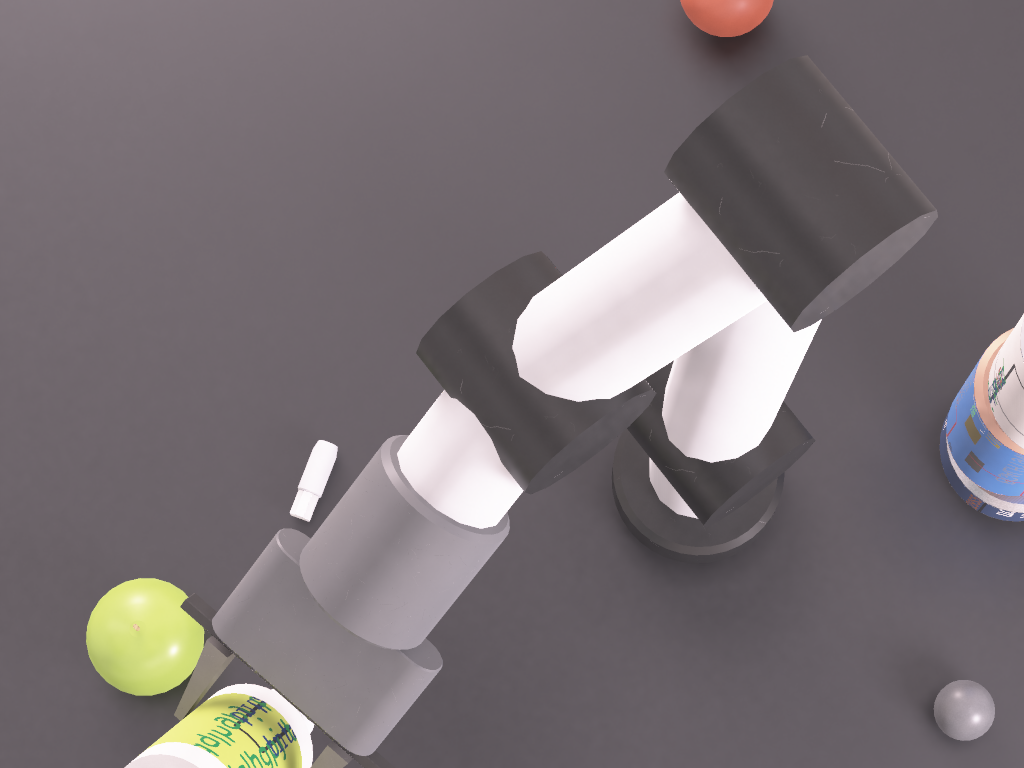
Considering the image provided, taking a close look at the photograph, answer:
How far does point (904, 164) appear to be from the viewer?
1647mm

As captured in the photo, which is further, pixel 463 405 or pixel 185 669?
pixel 185 669

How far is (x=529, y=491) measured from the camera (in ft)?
4.063

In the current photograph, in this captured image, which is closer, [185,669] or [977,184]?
[185,669]

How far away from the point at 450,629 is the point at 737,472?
247mm

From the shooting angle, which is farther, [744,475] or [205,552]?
[205,552]

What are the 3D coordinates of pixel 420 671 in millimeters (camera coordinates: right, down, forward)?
(-42, 133, 1289)

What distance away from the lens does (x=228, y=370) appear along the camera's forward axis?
63.85 inches

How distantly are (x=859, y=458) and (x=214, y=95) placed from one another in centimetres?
43.8

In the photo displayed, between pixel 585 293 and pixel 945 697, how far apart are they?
1.585 feet

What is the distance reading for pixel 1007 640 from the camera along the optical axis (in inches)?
62.25

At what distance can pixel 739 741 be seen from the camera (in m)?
1.569

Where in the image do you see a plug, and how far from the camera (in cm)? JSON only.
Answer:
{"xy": [314, 479], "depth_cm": 159.1}

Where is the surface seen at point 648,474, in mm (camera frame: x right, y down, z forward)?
(77, 51, 1570)

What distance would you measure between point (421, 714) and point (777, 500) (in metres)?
0.234

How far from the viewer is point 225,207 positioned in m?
1.645

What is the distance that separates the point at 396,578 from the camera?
49.44 inches

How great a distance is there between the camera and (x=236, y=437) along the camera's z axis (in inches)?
63.48

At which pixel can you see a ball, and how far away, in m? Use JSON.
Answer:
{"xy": [964, 710], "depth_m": 1.539}
